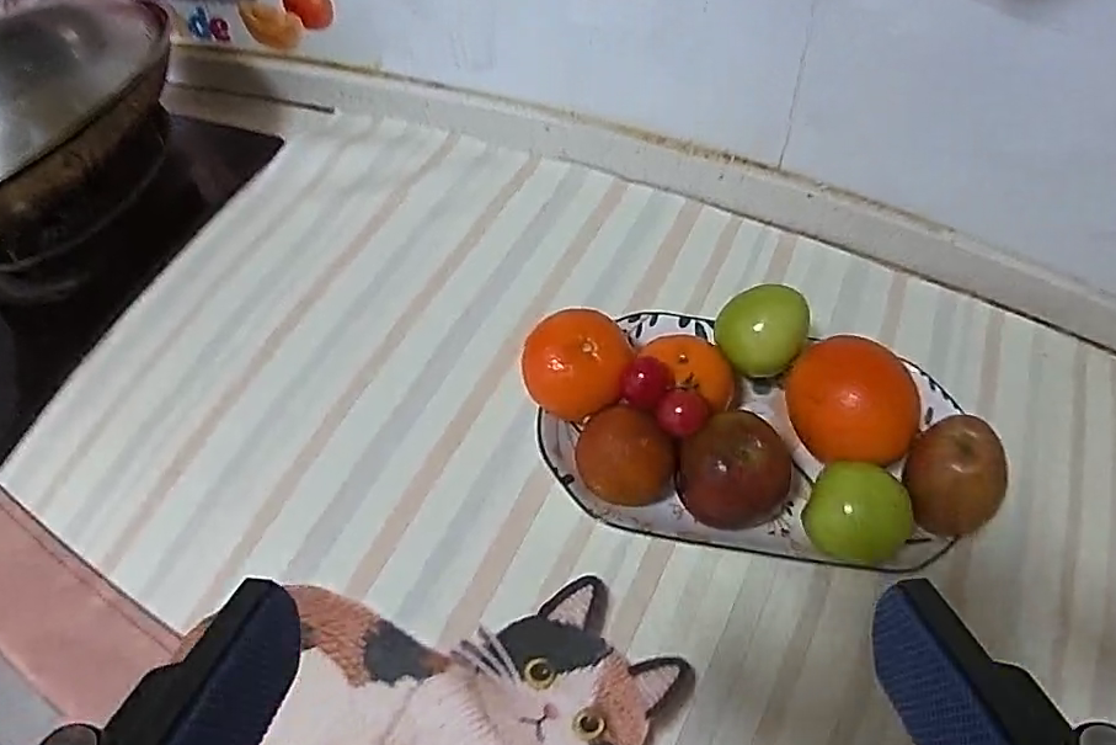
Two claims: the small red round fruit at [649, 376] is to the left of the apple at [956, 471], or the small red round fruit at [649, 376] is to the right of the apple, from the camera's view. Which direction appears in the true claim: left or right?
left
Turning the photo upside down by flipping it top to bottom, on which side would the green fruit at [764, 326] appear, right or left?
right
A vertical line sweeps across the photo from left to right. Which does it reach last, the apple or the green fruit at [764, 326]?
the apple
